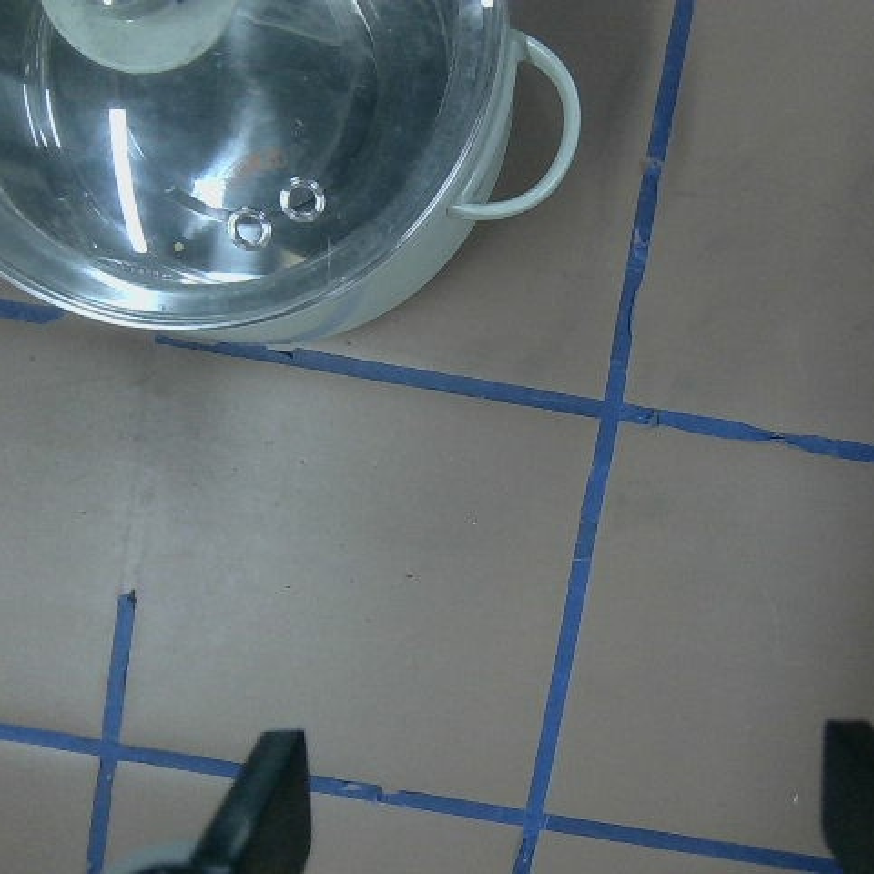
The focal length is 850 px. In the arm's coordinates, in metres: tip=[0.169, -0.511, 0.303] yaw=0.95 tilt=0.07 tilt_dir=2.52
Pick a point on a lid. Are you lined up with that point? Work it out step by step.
Lid: pixel (179, 164)
Going straight down, the gripper lands at: (521, 519)
Offset right in the image ~ -0.153 m
Offset up in the image ~ 0.176 m
Image right, in the arm's axes = (cos(yaw), sin(yaw)) = (cos(0.95), sin(0.95)) = (0.582, 0.813)
Image up, in the arm's axes = (-sin(yaw), cos(yaw)) = (-0.813, 0.582)
Move = offset right * image right + offset up * image up = -0.153 * (0.582, 0.813) + 0.176 * (-0.813, 0.582) = (-0.232, -0.022) m
Goal = tip + move = (0.169, -0.511) + (-0.232, -0.022) = (-0.063, -0.533) m
Length of the move = sqrt((-0.232)**2 + (-0.022)**2) = 0.233 m
Lined up (within 0.02 m)? 0.233 >= 0.02, so no
